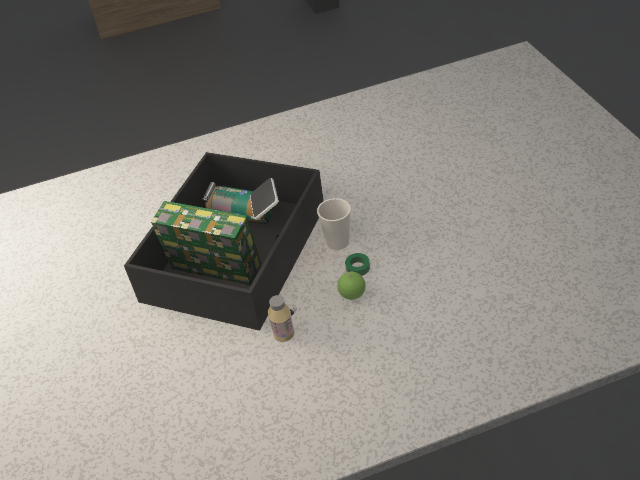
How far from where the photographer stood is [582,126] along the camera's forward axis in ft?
6.639

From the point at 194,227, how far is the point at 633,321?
92.1 cm

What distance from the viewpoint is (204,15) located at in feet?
14.387

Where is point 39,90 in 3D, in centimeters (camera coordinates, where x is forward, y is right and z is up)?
(398.6, -144.5, 77.0)

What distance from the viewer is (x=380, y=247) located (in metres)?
1.782

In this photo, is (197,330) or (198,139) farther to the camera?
(198,139)

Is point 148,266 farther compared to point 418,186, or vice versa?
point 418,186

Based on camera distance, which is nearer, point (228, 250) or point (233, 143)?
point (228, 250)

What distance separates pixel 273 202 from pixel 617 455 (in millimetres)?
1296

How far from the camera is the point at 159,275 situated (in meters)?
1.630

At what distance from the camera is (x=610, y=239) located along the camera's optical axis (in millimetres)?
1726

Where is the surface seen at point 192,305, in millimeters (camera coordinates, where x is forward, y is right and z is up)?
(1665, -274, -141)

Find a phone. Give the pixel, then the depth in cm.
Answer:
[263,198], 176.1 cm

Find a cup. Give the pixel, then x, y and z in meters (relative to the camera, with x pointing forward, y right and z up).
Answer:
(335,228), at (1.730, 0.035, 0.026)

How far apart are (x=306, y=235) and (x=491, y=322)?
0.477 meters

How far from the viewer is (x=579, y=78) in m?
3.574

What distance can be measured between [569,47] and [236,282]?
2.672 meters

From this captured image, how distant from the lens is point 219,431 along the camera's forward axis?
1.474m

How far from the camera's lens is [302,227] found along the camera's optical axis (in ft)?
5.827
